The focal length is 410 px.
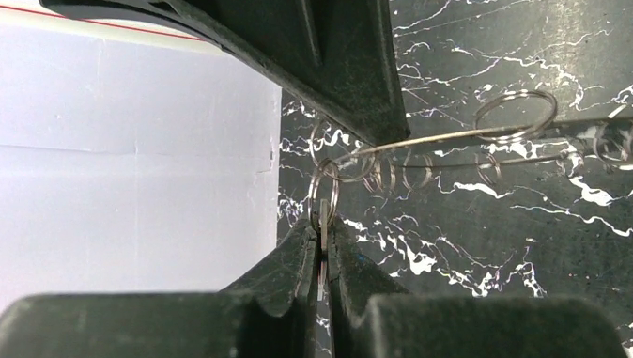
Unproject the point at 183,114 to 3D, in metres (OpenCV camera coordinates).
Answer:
(-0.216, -0.106, 0.668)

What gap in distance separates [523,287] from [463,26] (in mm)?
246

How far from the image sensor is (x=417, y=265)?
1.452 feet

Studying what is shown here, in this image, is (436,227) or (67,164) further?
(67,164)

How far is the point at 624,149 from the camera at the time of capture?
0.888ft

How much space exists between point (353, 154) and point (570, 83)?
0.27m

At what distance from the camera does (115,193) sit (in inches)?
24.79

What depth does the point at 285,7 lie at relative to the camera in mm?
118

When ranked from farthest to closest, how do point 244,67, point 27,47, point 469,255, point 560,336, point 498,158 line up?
1. point 244,67
2. point 27,47
3. point 469,255
4. point 498,158
5. point 560,336

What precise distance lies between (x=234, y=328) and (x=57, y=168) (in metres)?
0.67

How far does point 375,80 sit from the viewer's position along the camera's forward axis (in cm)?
12.7

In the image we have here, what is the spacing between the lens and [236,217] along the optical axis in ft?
2.38

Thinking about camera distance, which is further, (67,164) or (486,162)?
(67,164)

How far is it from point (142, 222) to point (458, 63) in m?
0.52

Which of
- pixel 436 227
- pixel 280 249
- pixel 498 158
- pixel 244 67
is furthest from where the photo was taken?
pixel 244 67

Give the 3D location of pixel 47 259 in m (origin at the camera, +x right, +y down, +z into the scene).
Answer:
(-0.388, 0.116, 0.594)

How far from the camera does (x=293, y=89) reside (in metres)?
0.12

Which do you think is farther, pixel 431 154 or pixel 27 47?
pixel 27 47

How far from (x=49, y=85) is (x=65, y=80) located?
0.071ft

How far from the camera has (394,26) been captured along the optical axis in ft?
1.53

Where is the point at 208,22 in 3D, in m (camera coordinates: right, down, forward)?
(-0.029, -0.043, 0.110)

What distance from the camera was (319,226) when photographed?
134 mm

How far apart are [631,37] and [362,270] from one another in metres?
0.30
